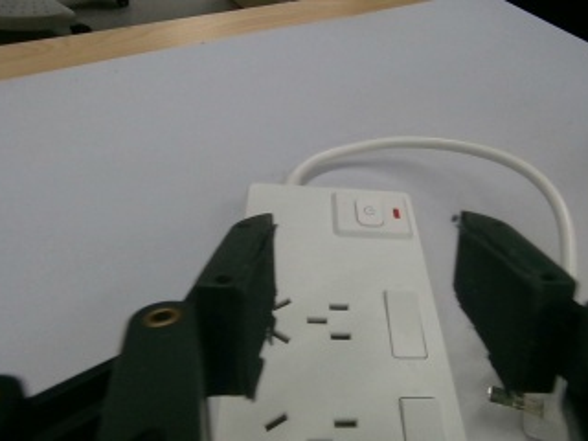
Operator: What's the depth to the switch near (373, 214)? (in cm) Leave out the unit.
Robot: 19.3
Operator: Estimate the distance from the camera to the strip near (368, 304). (in cm) Leave out the unit.
Robot: 16.3
Operator: What's the range from the camera to the point at (320, 155)? (in cm) Leave out the unit.
Robot: 24.2
